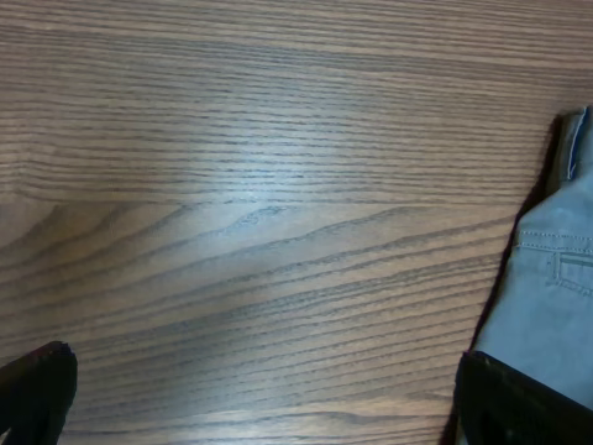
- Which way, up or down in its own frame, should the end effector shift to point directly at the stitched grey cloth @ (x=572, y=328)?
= down
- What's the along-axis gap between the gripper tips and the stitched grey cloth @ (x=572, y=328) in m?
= 0.140
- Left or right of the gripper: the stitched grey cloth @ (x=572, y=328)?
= right
